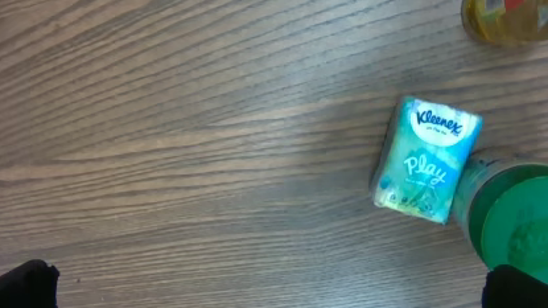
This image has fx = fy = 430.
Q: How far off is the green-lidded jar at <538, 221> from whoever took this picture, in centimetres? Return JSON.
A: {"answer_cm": 21.4}
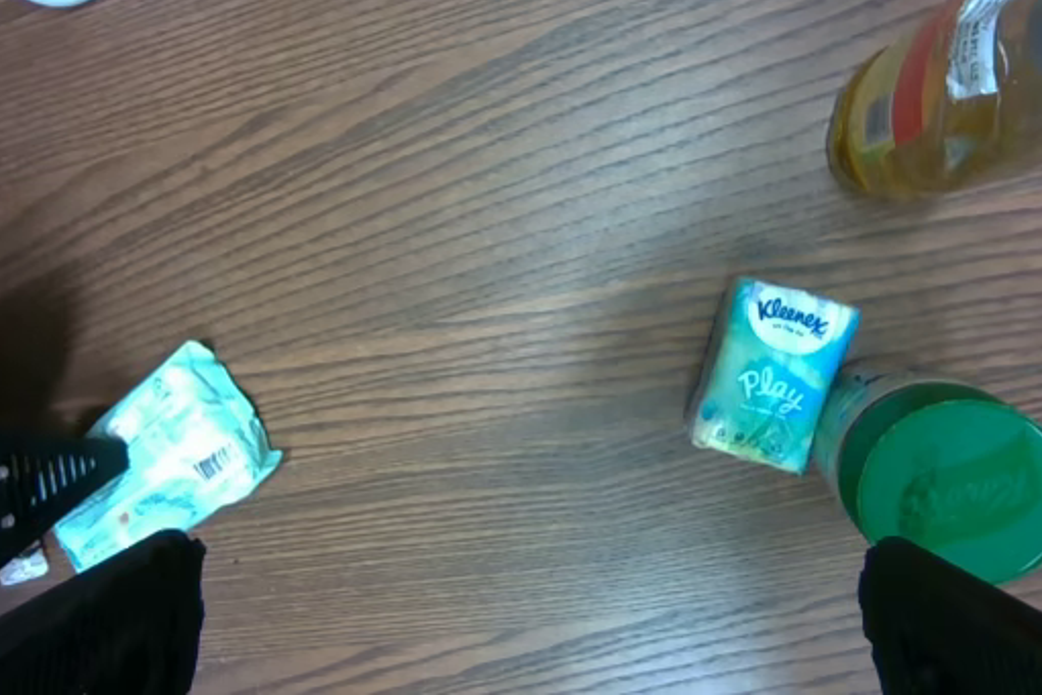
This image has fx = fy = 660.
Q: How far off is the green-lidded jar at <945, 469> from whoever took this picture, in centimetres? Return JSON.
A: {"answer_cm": 21.4}
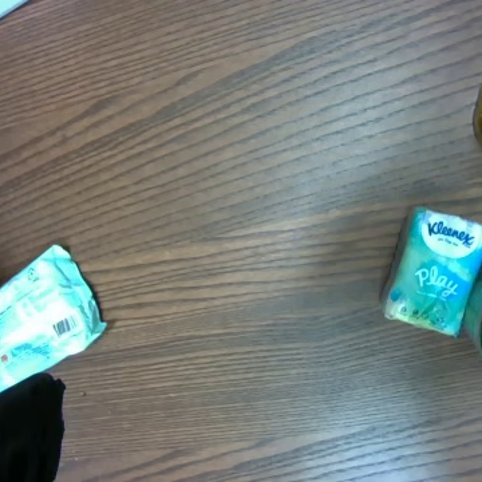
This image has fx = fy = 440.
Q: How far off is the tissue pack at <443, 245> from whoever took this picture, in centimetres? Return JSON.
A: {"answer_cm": 26.6}
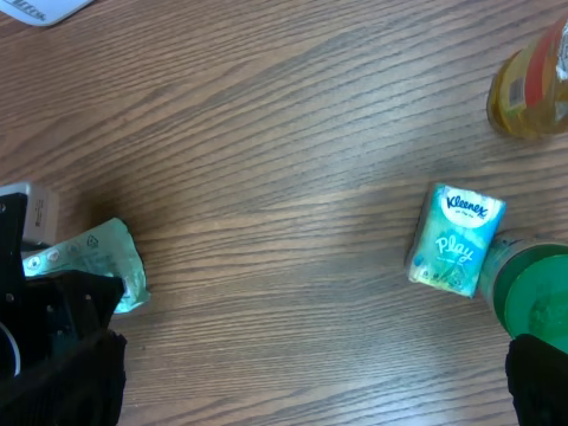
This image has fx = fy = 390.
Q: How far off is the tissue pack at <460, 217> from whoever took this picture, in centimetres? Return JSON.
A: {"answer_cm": 26.6}
